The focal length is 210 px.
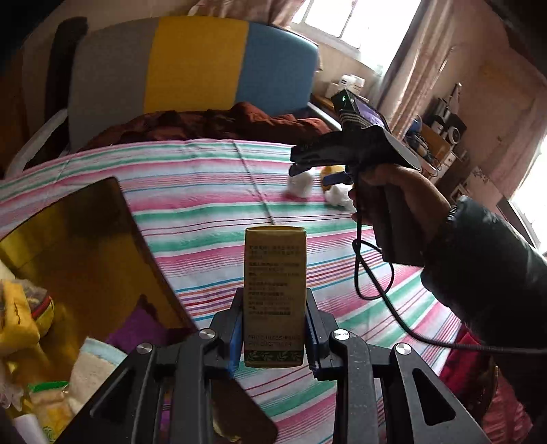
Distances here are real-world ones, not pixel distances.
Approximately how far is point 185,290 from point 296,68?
101.5cm

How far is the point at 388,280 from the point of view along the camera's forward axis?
0.901 feet

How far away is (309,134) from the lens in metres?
0.511

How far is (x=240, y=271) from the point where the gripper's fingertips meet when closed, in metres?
0.088

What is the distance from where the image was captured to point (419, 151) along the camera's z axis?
1337mm

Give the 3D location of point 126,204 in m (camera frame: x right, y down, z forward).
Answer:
(-0.135, -0.032, 0.159)

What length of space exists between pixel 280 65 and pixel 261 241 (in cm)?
96.9

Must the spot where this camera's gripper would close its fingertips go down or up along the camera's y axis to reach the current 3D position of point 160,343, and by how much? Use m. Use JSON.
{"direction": "down", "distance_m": 0.037}

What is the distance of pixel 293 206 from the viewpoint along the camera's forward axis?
31.1cm

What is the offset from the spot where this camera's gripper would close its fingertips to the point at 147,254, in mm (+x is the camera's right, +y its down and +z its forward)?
(-95, -23, 10)

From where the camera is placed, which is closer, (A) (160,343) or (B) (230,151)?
(A) (160,343)

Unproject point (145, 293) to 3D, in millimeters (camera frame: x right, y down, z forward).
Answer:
(-119, 50, 167)

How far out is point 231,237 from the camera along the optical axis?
9.32 inches

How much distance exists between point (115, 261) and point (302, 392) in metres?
0.221

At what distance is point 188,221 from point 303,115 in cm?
92.8

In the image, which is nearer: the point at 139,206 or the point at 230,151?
the point at 139,206

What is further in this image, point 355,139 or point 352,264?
point 352,264

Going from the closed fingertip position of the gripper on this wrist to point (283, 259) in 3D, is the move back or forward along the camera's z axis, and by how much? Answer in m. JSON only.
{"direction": "back", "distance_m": 0.031}

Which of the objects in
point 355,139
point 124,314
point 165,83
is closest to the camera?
point 124,314

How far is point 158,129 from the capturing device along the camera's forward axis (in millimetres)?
464

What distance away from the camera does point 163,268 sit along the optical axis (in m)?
0.188

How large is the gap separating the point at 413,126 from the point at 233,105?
1.733 m

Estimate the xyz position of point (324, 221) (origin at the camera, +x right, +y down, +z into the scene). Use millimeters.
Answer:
(79, -28, 313)

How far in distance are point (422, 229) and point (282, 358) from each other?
14.9 cm

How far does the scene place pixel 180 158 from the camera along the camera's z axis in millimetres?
307

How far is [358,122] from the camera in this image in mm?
178

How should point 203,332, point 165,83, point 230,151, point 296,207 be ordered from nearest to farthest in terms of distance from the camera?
point 203,332
point 296,207
point 230,151
point 165,83
